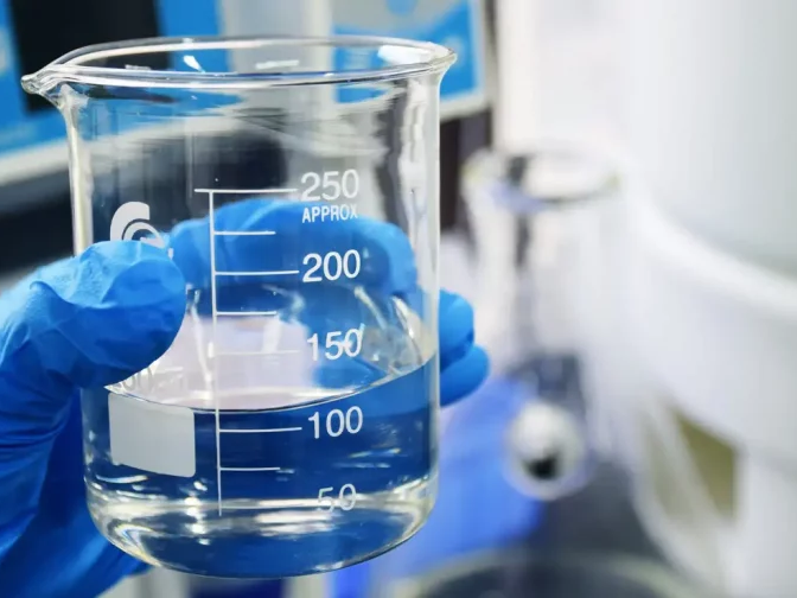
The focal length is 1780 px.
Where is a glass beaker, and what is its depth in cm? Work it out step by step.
Location: (263, 296)
Endpoints: (253, 40), (279, 577)
Apparent size = sqrt((279 - 253)**2 + (577 - 40)**2) = 538 px
Physical size ~ 9.9 cm
Depth = focal length * physical size / apparent size = 1780 * 9.9 / 538 = 32.8 cm
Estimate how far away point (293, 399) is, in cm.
32.5
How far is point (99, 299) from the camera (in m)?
0.32
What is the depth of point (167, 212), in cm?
33.0
